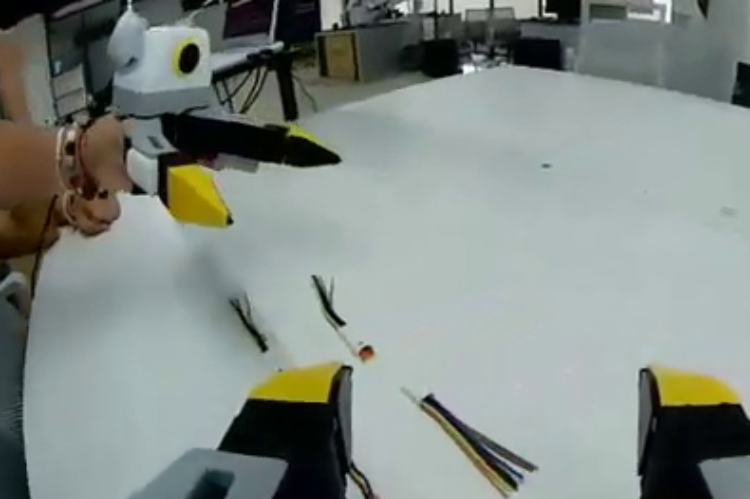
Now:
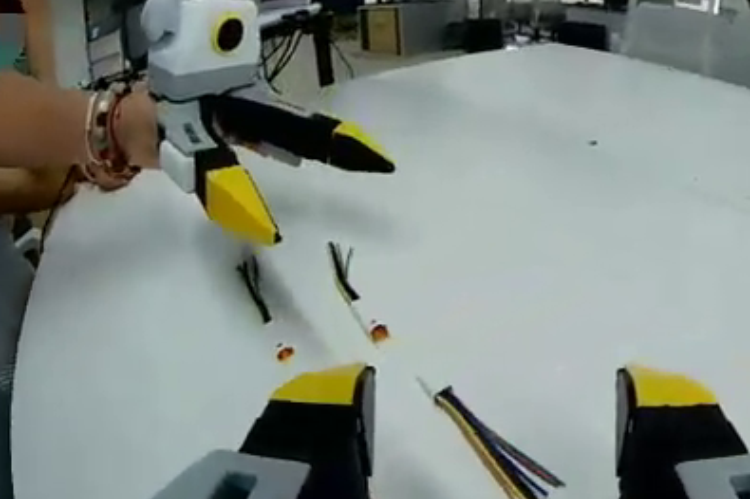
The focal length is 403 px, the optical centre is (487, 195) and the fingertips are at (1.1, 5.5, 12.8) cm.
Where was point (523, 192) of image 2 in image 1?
[484, 214]
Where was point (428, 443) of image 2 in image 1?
[415, 443]
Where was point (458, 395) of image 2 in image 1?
[439, 400]
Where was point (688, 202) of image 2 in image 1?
[640, 213]
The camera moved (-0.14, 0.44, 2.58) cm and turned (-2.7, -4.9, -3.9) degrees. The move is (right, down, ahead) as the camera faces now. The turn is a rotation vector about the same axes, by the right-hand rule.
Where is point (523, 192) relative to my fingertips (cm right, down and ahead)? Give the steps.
Match in image 1: (484, 214)
Lens distortion: small
Without the rotation = (484, 214) rotated by (2.7, 4.9, 3.9) degrees = (518, 196)
Disparity in x = 518 - 523 = -5 px, too small to triangulate
Depth by eye ≈ 33.0 cm
Right of the camera = (x - centre x) · depth / focal length = (523 - 487) · 33.0 / 403 = 2.9 cm
Down from the camera = (y - centre y) · depth / focal length = (192 - 195) · 33.0 / 403 = -0.2 cm
Offset = (right, down, depth) - fingertips = (2.9, -0.2, 33.0) - (1.1, 5.5, 12.8) = (1.8, -5.7, 20.2) cm
Would closing now pinch that exact spot? no
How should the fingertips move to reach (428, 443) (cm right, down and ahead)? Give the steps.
Match in image 1: (415, 443)
Lens distortion: too large to triangulate
Depth by eye ≈ 14.5 cm
Right of the camera ≈ -2.5 cm
Down from the camera ≈ 10.4 cm
Offset = (right, down, depth) - fingertips = (-2.5, 10.4, 14.5) - (1.1, 5.5, 12.8) = (-3.6, 4.9, 1.7) cm
Would closing now pinch that exact spot? no
